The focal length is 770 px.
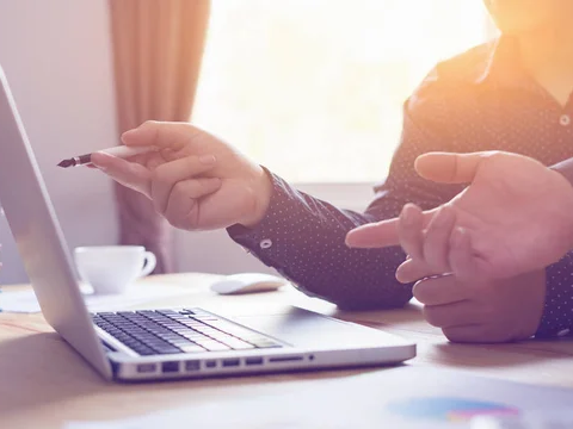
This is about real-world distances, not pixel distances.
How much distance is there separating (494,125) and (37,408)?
1.00m

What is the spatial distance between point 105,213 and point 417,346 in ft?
6.57

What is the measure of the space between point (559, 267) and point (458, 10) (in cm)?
195

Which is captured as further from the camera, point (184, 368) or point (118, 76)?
point (118, 76)

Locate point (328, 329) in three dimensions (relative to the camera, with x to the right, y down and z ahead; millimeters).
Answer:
(41, 112, 746)

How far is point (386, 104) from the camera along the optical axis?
2.65m

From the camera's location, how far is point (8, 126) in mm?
681

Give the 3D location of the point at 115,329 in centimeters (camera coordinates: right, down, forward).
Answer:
(-17, 12, 77)

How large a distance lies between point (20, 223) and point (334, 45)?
200 centimetres

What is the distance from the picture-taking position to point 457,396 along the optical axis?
531 mm

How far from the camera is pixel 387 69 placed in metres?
2.64

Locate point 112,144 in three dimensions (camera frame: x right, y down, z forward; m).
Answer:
(-0.58, -0.23, 2.57)

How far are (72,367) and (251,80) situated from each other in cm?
212

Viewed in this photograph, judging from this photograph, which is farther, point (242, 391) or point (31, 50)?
point (31, 50)

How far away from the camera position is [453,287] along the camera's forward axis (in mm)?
795

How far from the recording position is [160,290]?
1.37 m

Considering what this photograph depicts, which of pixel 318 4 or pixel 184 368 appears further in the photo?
pixel 318 4

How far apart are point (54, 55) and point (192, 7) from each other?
48cm

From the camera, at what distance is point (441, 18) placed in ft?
8.61

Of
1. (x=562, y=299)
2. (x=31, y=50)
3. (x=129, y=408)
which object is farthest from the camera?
(x=31, y=50)

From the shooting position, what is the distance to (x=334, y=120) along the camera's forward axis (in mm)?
2669

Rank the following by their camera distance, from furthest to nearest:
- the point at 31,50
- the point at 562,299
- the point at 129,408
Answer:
1. the point at 31,50
2. the point at 562,299
3. the point at 129,408

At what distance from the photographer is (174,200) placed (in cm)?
92
